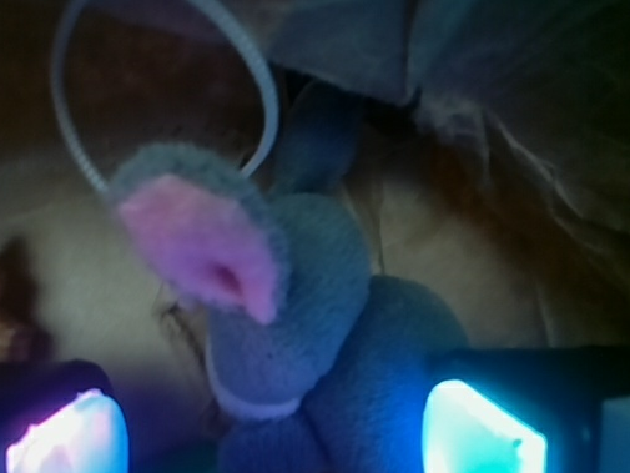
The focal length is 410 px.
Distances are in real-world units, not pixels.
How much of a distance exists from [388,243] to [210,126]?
0.053 meters

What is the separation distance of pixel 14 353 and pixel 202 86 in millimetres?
70

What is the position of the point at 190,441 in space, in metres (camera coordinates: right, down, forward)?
(-0.027, 0.045, 0.086)

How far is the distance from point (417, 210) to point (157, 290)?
0.067 metres

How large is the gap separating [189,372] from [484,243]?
8.1cm

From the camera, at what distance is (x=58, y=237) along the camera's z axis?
8.3 cm

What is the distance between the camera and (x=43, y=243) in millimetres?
82

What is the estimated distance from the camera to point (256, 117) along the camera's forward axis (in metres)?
0.101

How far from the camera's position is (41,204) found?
83 millimetres

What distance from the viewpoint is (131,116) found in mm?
91

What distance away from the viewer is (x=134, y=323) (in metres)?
0.086

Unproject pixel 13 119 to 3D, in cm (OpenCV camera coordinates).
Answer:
(-6.6, -2.6, 8.2)

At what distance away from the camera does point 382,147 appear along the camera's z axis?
107 millimetres

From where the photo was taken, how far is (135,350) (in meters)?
0.085

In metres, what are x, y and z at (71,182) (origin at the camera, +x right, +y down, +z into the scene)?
(-0.054, -0.012, 0.086)

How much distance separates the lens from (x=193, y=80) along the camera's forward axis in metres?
0.096

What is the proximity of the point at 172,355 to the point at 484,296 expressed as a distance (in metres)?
0.079
